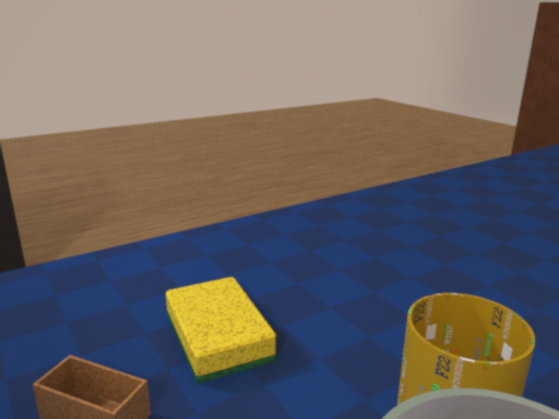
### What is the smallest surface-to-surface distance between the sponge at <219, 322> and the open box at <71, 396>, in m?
0.041m.

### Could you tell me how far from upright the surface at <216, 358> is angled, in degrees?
1 degree.

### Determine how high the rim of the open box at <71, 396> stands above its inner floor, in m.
0.027m.

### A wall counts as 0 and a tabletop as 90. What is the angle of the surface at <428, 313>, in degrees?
0 degrees.

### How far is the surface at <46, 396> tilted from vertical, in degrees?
1 degree.

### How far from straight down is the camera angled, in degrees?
68 degrees.

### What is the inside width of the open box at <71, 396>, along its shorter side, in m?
0.029m.

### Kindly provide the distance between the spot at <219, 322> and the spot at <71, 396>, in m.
0.122m.

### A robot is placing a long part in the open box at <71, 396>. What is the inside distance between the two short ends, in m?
0.063m.

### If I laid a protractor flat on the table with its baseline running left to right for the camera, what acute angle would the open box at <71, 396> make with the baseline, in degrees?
23 degrees.

